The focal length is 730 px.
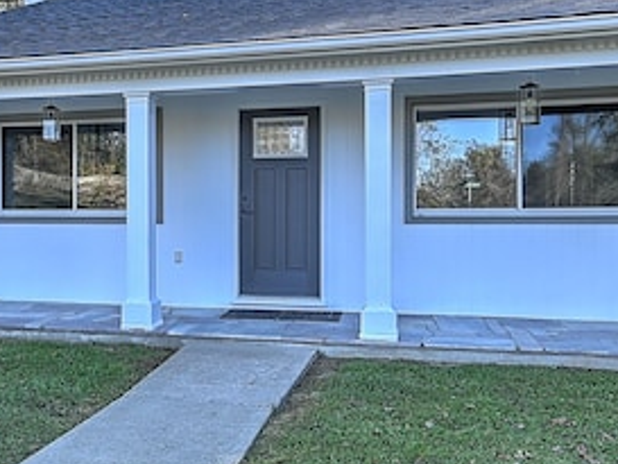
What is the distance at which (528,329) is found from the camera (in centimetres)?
683

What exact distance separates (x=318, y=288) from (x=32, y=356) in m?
3.09

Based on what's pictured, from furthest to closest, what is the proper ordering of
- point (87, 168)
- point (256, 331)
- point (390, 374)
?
1. point (87, 168)
2. point (256, 331)
3. point (390, 374)

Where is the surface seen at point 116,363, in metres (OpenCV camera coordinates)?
(-1.51, 1.03, 5.60)

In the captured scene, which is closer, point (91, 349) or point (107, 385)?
point (107, 385)

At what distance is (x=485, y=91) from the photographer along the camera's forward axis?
24.1 ft

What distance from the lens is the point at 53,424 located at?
4184 millimetres

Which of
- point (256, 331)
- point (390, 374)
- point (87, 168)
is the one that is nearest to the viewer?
point (390, 374)

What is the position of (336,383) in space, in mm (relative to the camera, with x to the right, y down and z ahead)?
(169, 1058, 5201)

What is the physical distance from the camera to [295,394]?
500cm

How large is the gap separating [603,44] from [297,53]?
2.36m

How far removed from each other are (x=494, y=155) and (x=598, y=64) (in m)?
1.64

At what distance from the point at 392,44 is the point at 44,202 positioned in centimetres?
436

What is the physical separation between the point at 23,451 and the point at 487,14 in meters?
4.77

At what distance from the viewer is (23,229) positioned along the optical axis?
7986 mm

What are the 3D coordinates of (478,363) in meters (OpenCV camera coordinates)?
(1.28, 1.01, 5.89)

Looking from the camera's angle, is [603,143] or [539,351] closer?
[539,351]

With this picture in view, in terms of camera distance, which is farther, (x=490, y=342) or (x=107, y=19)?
(x=107, y=19)

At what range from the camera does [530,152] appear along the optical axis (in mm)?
7433

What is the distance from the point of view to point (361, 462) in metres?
3.71

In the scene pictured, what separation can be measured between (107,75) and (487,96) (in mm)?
3687

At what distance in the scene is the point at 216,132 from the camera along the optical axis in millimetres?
7785

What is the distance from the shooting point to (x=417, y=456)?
3.84 meters
